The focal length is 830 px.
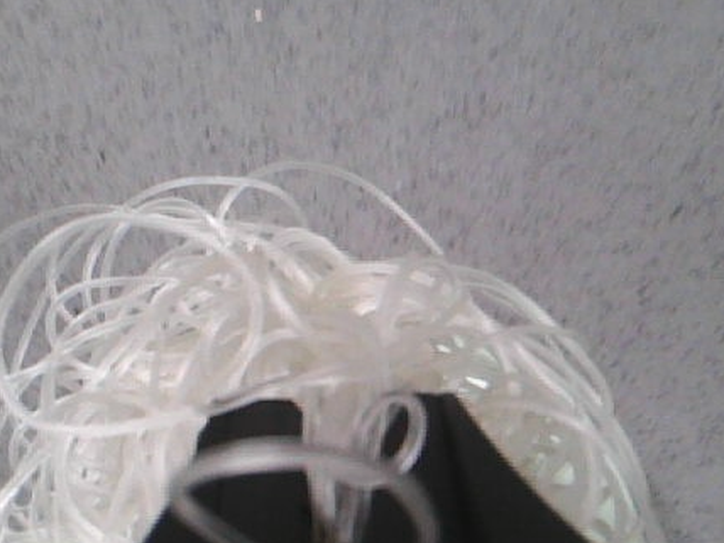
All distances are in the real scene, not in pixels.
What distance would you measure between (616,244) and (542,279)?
0.039 metres

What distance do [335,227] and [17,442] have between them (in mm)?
155

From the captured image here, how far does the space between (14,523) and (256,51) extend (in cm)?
26.3

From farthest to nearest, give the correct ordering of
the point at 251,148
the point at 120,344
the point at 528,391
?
the point at 251,148
the point at 528,391
the point at 120,344

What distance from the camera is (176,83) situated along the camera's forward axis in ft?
1.316

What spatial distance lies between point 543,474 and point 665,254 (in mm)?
167

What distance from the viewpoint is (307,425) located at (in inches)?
4.93

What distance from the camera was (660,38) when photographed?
434mm

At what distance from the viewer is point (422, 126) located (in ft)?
1.301

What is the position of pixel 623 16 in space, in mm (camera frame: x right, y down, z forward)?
(136, -134, 441)

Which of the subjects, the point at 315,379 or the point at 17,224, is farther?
the point at 17,224

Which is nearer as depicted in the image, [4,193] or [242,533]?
[242,533]

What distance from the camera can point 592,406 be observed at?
32.3 centimetres

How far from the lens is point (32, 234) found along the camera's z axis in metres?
0.355

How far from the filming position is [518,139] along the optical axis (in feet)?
1.298

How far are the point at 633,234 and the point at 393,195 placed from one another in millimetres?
106

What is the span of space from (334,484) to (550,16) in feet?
1.262

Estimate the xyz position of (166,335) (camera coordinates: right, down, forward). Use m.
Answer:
(-0.042, 0.014, 0.176)

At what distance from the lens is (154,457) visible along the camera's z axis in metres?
0.155

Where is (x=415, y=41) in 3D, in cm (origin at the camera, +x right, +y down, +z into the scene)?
(2.7, -11.8, 42.4)

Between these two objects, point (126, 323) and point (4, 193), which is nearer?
point (126, 323)

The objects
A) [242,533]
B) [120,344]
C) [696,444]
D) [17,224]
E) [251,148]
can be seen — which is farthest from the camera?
[251,148]

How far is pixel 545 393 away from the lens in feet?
0.762
